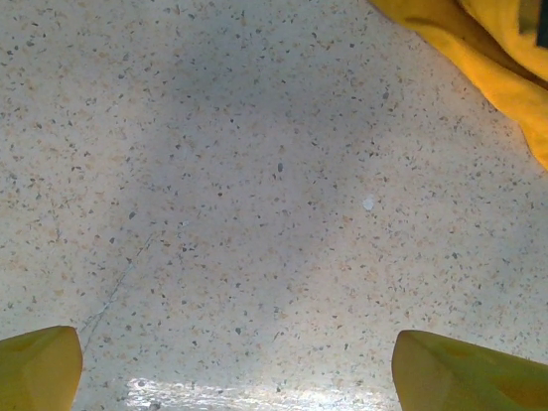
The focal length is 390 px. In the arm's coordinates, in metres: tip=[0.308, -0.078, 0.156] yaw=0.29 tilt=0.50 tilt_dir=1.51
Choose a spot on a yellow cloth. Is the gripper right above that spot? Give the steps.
Yellow cloth: at (472, 14)
Going straight down, the gripper lands at: (193, 262)
Error right in the picture ≈ 0.174 m
Error up in the picture ≈ 0.155 m
Picture right, in the arm's axes = (cos(yaw), sin(yaw)) = (cos(0.29), sin(0.29)) = (0.958, 0.286)
Picture up, in the arm's axes = (-sin(yaw), cos(yaw)) = (-0.286, 0.958)
Move = error right * picture right + error up * picture up = 0.174 * (0.958, 0.286) + 0.155 * (-0.286, 0.958) = (0.122, 0.198) m
New position = tip + move = (0.308, -0.078) + (0.122, 0.198) = (0.430, 0.120) m
Length of the move = sqrt(0.122^2 + 0.198^2) = 0.233 m
Lined up (within 0.02 m)? 0.233 >= 0.02, so no
